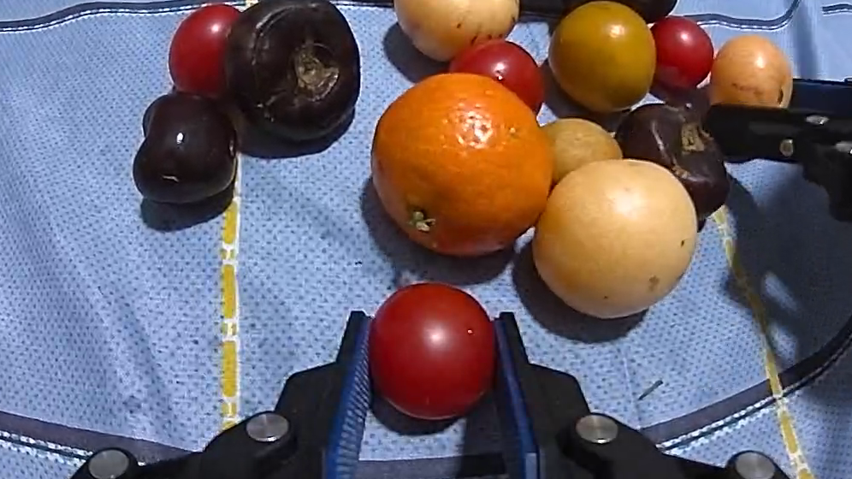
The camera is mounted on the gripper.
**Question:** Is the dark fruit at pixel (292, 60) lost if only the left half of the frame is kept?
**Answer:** no

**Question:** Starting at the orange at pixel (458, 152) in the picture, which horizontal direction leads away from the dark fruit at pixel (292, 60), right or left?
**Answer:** right

